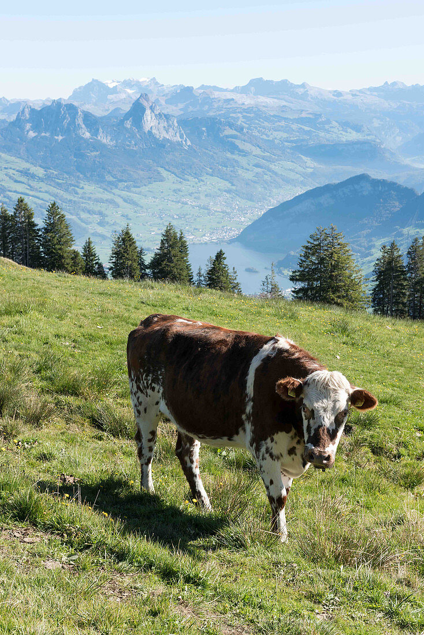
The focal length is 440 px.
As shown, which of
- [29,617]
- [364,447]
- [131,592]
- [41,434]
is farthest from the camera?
[364,447]

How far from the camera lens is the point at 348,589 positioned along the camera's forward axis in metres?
4.43

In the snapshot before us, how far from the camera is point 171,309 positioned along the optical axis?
62.0 ft

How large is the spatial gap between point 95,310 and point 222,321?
5334mm

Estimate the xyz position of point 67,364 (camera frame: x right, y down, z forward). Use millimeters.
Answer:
(-3521, 1150, 10828)

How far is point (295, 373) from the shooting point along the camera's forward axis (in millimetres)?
5457

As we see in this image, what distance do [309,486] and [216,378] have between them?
10.1 ft

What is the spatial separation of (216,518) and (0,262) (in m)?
41.6

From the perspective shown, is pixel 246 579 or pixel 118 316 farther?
pixel 118 316

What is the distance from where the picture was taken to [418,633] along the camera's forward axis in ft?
12.9

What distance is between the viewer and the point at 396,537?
5.67 meters

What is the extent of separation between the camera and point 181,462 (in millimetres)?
6777

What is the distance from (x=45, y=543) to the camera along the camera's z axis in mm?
4613

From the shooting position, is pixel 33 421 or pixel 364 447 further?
pixel 364 447

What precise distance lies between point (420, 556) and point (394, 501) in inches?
89.3

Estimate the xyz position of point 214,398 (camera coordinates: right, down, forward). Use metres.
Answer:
(0.03, 1.08, 5.92)

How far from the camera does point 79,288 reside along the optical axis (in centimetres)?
2022

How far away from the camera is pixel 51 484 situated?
236 inches

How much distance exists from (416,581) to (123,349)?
9.43 m

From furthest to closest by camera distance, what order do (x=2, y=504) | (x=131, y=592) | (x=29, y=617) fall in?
(x=2, y=504) > (x=131, y=592) > (x=29, y=617)

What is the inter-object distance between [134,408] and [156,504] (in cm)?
159

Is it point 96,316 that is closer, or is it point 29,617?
point 29,617

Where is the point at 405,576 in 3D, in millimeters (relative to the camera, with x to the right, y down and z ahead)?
(2095, 2815, 4805)
